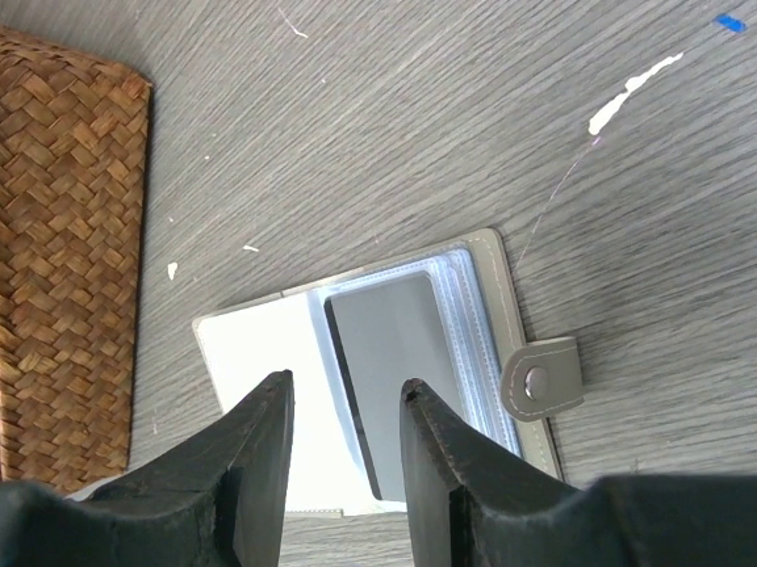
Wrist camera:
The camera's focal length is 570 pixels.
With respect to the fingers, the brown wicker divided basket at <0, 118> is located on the left.
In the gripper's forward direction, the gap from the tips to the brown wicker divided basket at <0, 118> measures 0.135 meters.
